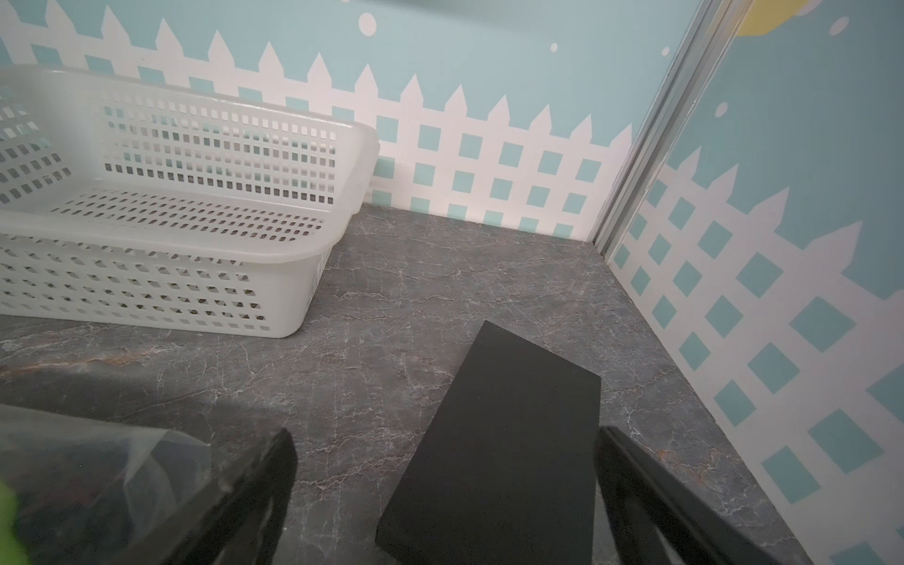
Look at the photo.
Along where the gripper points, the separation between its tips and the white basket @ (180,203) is 29.0 cm.
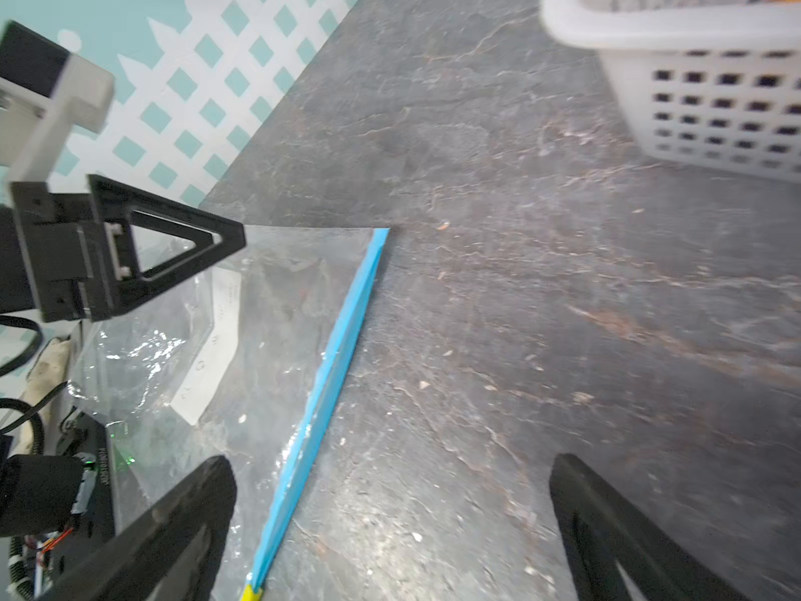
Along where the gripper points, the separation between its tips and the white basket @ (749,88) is 7.7 cm.
